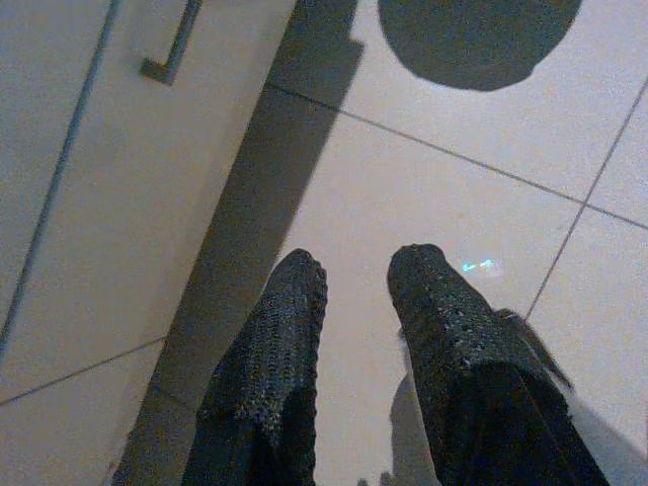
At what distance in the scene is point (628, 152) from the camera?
54.8cm

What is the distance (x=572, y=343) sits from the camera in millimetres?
564

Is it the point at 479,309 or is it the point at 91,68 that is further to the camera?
the point at 91,68

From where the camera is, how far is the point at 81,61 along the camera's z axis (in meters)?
0.292

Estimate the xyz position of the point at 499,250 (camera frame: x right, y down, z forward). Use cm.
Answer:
(24.5, 1.2, 58.6)

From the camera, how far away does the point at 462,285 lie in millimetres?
80

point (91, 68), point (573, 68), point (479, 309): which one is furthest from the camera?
point (573, 68)

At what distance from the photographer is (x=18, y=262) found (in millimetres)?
318

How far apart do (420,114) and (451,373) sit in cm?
59.2

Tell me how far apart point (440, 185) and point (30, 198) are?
490 millimetres

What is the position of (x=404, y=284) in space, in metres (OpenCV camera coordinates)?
(0.017, 0.009, 0.089)

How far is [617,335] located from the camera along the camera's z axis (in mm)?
551

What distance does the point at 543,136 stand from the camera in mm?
569

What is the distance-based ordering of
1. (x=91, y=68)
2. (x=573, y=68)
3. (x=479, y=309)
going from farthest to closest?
(x=573, y=68)
(x=91, y=68)
(x=479, y=309)

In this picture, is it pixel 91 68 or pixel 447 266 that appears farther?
pixel 91 68

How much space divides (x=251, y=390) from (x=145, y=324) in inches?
21.16

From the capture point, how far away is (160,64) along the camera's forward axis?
0.353 metres

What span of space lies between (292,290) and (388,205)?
1.823 feet

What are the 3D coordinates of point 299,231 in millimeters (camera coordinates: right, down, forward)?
(-45, -17, 656)

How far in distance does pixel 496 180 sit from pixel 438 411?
1.880 ft

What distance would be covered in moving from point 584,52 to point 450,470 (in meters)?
0.653

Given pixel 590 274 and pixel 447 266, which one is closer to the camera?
pixel 447 266

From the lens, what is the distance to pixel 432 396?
7.0cm
